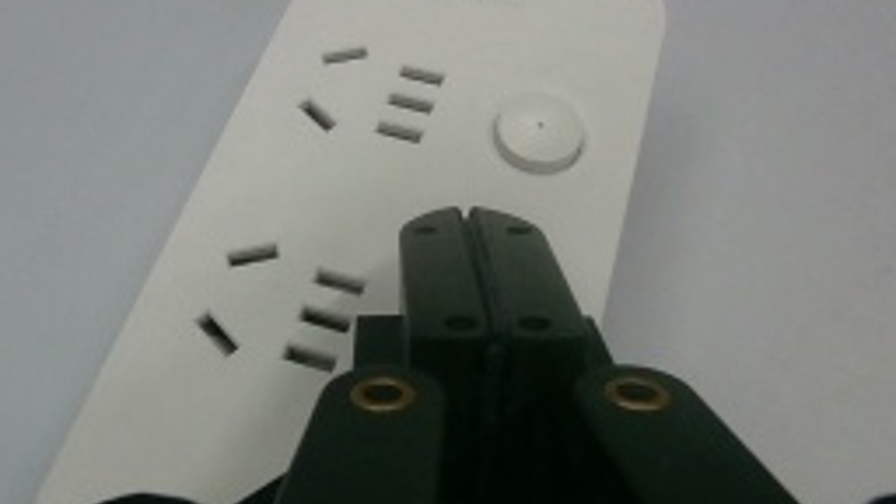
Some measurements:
Operator: What's the distance to the round button from the camera position? [centimeters]
Robot: 12.7
Operator: The round button — how wide is it in reality? [centimeters]
Robot: 1.5
Operator: What is the distance between the camera and the power strip? [centimeters]
Robot: 12.4
Operator: From the round button located at (537, 138), how far is the power strip located at (372, 211)? [centimeters]
Robot: 3.0
